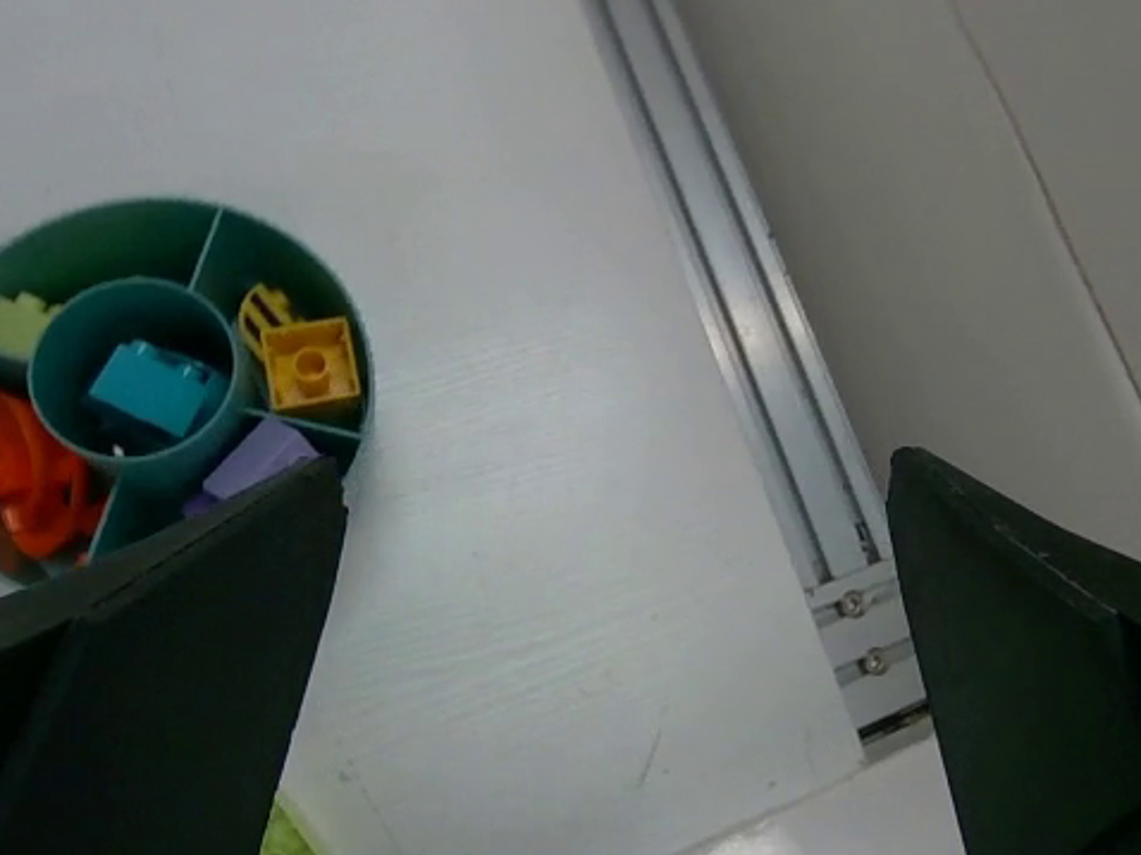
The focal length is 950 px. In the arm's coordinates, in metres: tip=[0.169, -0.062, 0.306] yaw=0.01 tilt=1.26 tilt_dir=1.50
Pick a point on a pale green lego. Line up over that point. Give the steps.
Pale green lego: pixel (13, 323)
Spot straight below the gripper: (479, 630)
Gap right in the picture ~ -0.176 m
Gap up in the picture ~ 0.095 m
Picture right, in the arm's axes = (cos(yaw), sin(yaw)) = (cos(0.01), sin(0.01)) = (1.000, 0.010)
Picture up, in the arm's axes = (-sin(yaw), cos(yaw)) = (-0.010, 1.000)
Move = gap right * picture right + gap up * picture up = -0.176 * (1.000, 0.010) + 0.095 * (-0.010, 1.000) = (-0.177, 0.093) m
Target = tip + move = (0.169, -0.062) + (-0.177, 0.093) = (-0.008, 0.031) m
Distance to move = sqrt((-0.177)**2 + 0.093**2) = 0.200 m
Lined up to begin with (within 0.02 m)? 0.200 >= 0.02, so no
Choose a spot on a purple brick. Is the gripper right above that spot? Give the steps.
Purple brick: pixel (273, 447)
Spot straight below the gripper: (479, 630)
Gap right in the picture ~ -0.080 m
Gap up in the picture ~ 0.049 m
Picture right, in the arm's axes = (cos(yaw), sin(yaw)) = (cos(0.01), sin(0.01)) = (1.000, 0.010)
Picture up, in the arm's axes = (-sin(yaw), cos(yaw)) = (-0.010, 1.000)
Move = gap right * picture right + gap up * picture up = -0.080 * (1.000, 0.010) + 0.049 * (-0.010, 1.000) = (-0.080, 0.048) m
Target = tip + move = (0.169, -0.062) + (-0.080, 0.048) = (0.089, -0.014) m
Distance to move = sqrt((-0.080)**2 + 0.048**2) = 0.093 m
Lined up (within 0.02 m)? 0.093 >= 0.02, so no
